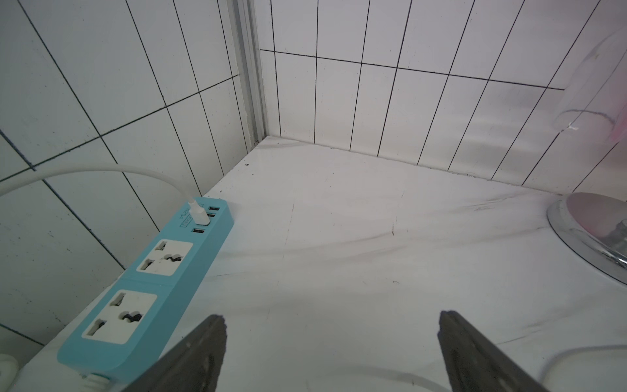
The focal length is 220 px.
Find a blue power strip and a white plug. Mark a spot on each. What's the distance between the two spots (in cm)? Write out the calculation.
Blue power strip: pixel (116, 343), depth ≈ 15.7 cm
White plug: pixel (197, 211), depth ≈ 24.5 cm
Offset across the image ≈ 8.3 cm
Depth offset = 24.5 − 15.7 = 8.8 cm
Distance = √(offset across the image² + depth offset²) = √(8.3² + 8.8²) = 12.1 cm
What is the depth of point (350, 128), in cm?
43.2
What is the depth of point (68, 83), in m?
0.211
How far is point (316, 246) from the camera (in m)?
0.257
